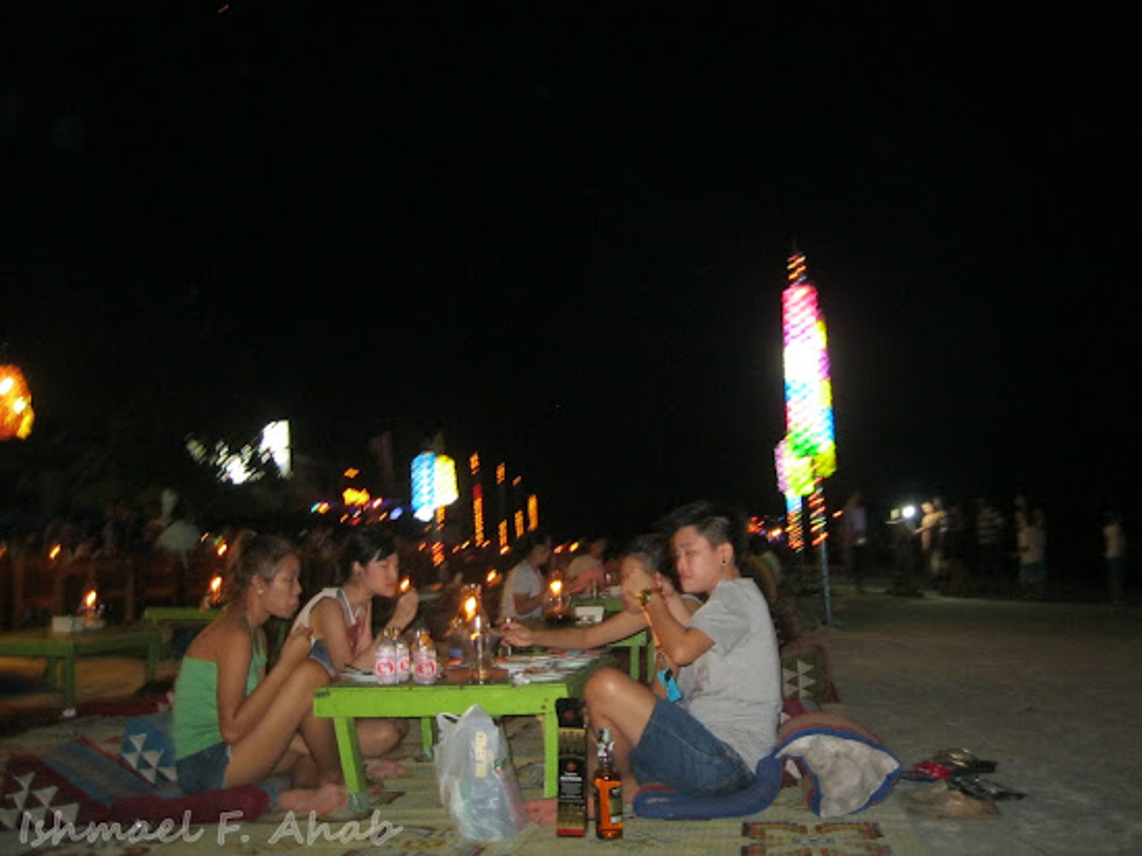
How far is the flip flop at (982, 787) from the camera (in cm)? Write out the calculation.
Opposite edges: (947, 782), (1025, 798)
Actual size ≈ 38.4 cm
Apparent size = √((1025 − 947)² + (798 − 782)²) = 80 px
Focal length ≈ 1100 px
Depth = focal length × actual size ÷ apparent size = 1100 × 38.4 ÷ 80 = 528.0 cm
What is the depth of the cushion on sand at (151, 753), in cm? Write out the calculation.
Opposite edges: (157, 712), (157, 786)
Actual size ≈ 34.6 cm
Apparent size = 786 − 712 = 74 px
Depth = focal length × actual size ÷ apparent size = 1100 × 34.6 ÷ 74 = 514.3 cm
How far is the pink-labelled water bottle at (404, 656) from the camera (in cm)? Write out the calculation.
Opposite edges: (401, 634), (404, 682)
Actual size ≈ 22.3 cm
Apparent size = √((404 − 401)² + (682 − 634)²) = 48 px
Depth = focal length × actual size ÷ apparent size = 1100 × 22.3 ÷ 48 = 511.0 cm
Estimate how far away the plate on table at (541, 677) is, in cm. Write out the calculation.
Opposite edges: (521, 675), (567, 673)
Actual size ≈ 20.8 cm
Apparent size = √((567 − 521)² + (675 − 673)²) = 46 px
Depth = focal length × actual size ÷ apparent size = 1100 × 20.8 ÷ 46 = 497.4 cm
